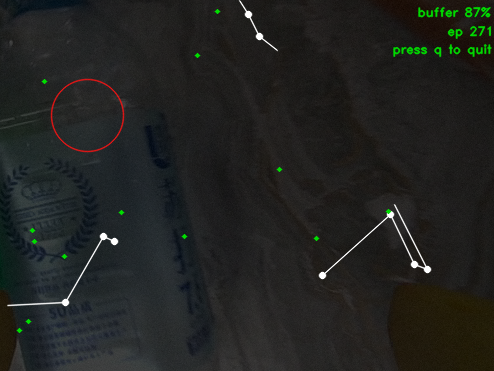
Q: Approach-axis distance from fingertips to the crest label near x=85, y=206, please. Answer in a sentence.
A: The forward distance from the fingertips along the tool axis to the crest label near x=85, y=206 is 36 millimeters.
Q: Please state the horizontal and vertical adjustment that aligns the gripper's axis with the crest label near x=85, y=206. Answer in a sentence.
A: The horizontal and vertical correction to target the crest label near x=85, y=206 is 32 millimeters left and 1 millimeter up.
